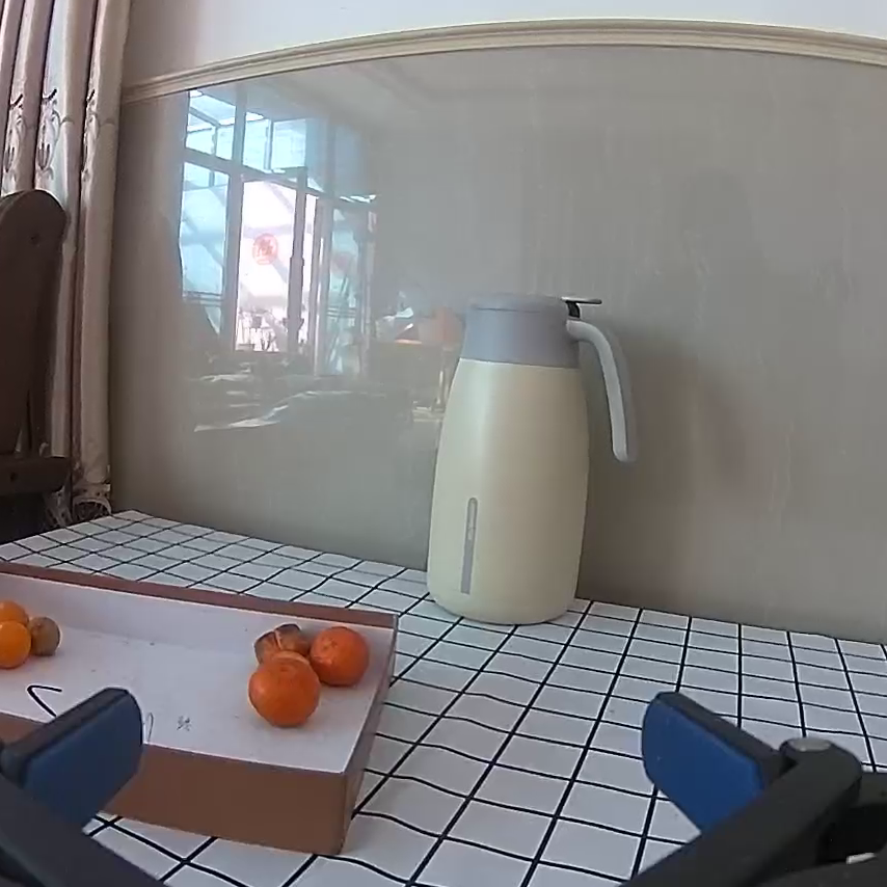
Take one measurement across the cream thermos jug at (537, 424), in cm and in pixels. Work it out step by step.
Actual span ≈ 26.8 cm
Opposite edges: (516, 624), (551, 295)
Span in the image = sqrt((551 - 516)^2 + (624 - 295)^2) = 331 px
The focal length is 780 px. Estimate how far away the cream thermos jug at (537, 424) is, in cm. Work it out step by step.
Distance from the camera = focal length * actual span / span in the image = 780 * 26.8 / 331 = 63.2 cm
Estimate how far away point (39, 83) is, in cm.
84.9
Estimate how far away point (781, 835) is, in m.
0.067
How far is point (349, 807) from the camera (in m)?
0.338
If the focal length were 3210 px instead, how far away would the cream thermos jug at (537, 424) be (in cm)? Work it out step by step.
Distance from the camera = focal length * actual span / span in the image = 3210 * 26.8 / 331 = 259.9 cm
